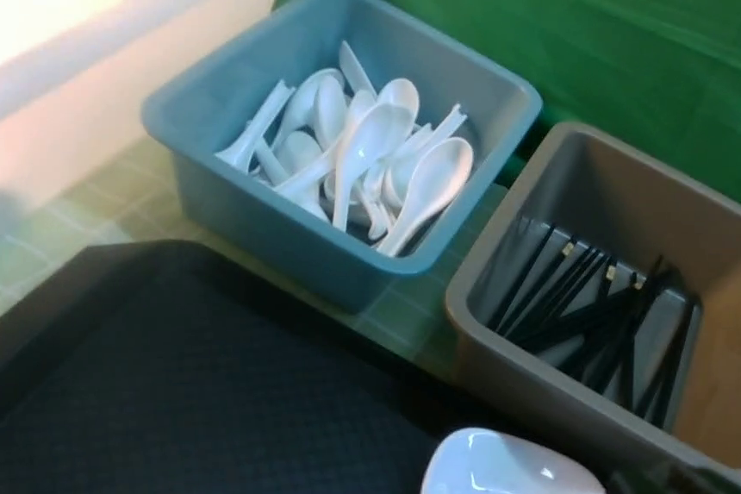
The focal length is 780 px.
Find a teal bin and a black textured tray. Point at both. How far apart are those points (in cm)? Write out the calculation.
Teal bin: at (196, 113), depth ≈ 57.9 cm
Black textured tray: at (151, 462), depth ≈ 47.5 cm
Offset across the image ≈ 24.0 cm
Depth offset = 57.9 - 47.5 = 10.4 cm
Straight-line distance = √(offset across the image² + depth offset²) = √(24.0² + 10.4²) = 26.2 cm
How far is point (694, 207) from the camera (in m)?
0.638
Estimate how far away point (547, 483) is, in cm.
49.8
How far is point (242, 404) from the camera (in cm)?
51.6
